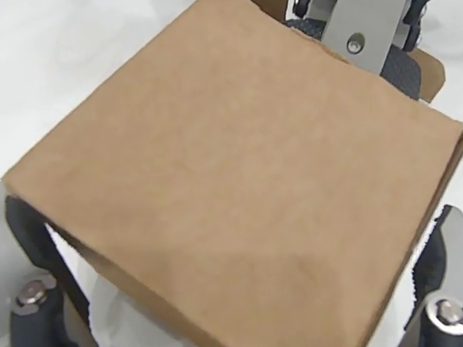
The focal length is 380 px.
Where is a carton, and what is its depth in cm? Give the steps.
Position in the image: (239, 211)
Edge pixels: (87, 97), (396, 278)
Size in pixels = sqrt((396 - 87)^2 + (278 - 97)^2) = 358 px
Real size ≈ 9.2 cm
Distance = focal length * real size / size in pixels = 380 * 9.2 / 358 = 9.8 cm
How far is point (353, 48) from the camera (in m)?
0.114
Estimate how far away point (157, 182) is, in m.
0.094
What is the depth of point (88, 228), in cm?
8.8
